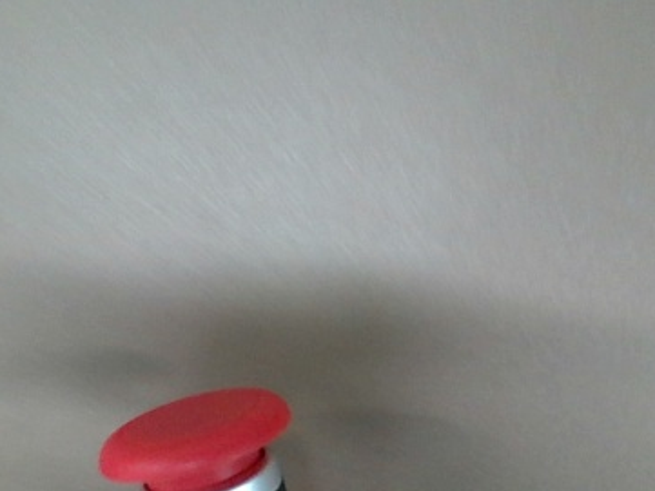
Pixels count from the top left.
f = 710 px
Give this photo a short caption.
Red button against a plain grey surface
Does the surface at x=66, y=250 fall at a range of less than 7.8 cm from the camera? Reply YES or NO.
NO
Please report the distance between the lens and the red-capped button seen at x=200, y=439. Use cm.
12.6
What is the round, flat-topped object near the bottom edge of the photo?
A red mushroom-style push button
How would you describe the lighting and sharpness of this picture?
The light is soft and uneven with blurry shadows across the lower part, and the image looks slightly soft and grainy.
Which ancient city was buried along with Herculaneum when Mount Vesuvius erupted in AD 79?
Pompeii
